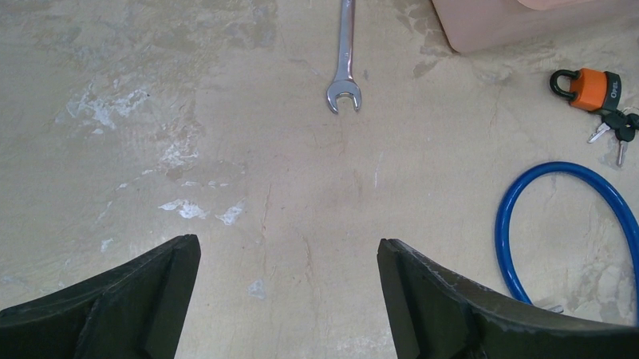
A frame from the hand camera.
Query: Sweeping your eyes across this photo in one direction, from which side, left or right, should you start so that the lock is seen before the silver spanner?
[a] right
[b] left
Result: a
Query: After mirroring the image horizontally, which of the two has the smaller x coordinate, the silver spanner or the small silver key located at [605, 128]?
[a] the small silver key
[b] the silver spanner
Result: a
Query: Is it true that the lock is anywhere but the left half of the image?
[a] no
[b] yes
Result: b
Query: The small silver key located at [605, 128] should sit in the middle of the final image. Adding canvas is not allowed, only trimming: which side, right or left?
[a] left
[b] right
Result: a
